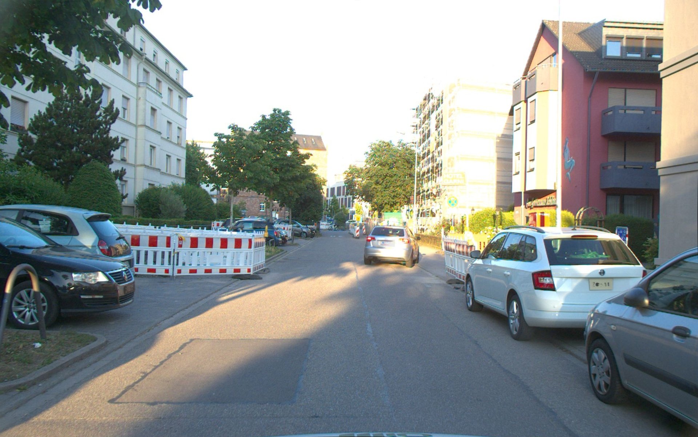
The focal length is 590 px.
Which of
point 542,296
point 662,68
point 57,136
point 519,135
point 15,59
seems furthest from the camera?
point 519,135

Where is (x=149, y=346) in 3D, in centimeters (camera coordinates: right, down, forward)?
(-240, 147, 689)

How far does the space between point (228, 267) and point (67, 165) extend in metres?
18.4

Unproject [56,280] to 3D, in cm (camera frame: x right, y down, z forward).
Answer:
(-385, 80, 758)

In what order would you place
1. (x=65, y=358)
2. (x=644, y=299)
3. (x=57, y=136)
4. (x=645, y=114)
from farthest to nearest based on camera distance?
(x=645, y=114) → (x=57, y=136) → (x=65, y=358) → (x=644, y=299)

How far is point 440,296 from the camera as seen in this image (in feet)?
39.7

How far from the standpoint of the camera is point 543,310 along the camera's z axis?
24.1 ft

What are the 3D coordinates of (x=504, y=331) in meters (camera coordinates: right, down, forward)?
(2.14, 1.60, 8.42)

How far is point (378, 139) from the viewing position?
6783cm

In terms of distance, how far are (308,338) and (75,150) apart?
83.4ft

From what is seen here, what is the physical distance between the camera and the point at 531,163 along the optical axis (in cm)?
3658

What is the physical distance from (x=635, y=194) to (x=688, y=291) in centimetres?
3079

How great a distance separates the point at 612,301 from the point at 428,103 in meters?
67.7

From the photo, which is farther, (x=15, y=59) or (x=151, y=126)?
(x=151, y=126)

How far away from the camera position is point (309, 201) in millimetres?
67472

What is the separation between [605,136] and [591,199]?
133 inches

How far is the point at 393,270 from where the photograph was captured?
19011 millimetres

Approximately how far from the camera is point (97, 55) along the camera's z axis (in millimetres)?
6490

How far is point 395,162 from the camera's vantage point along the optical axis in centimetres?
6501

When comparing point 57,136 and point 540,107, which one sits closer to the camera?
point 57,136

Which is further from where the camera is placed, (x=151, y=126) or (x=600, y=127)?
(x=151, y=126)

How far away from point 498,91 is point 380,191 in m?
17.6

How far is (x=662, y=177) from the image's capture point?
18.2 metres
